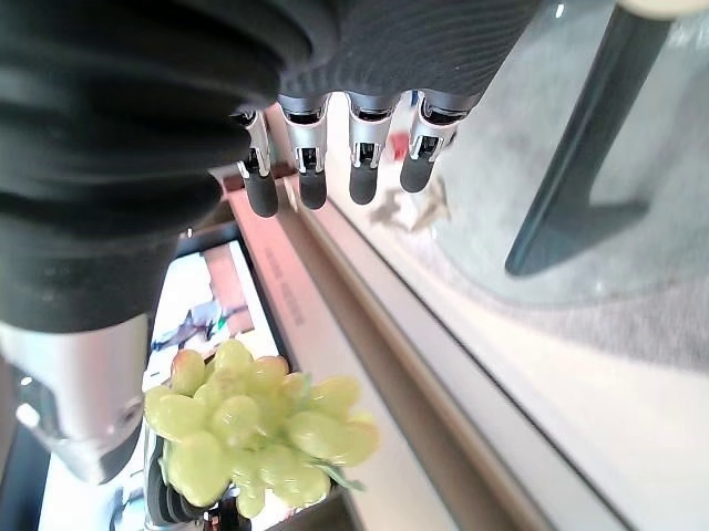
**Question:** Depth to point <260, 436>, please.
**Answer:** 147 millimeters.

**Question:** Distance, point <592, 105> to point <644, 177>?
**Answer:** 114 millimeters.

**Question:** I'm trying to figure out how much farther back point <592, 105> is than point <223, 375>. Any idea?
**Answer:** 289 millimeters.

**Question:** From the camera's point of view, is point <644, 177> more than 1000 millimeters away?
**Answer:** Nope.

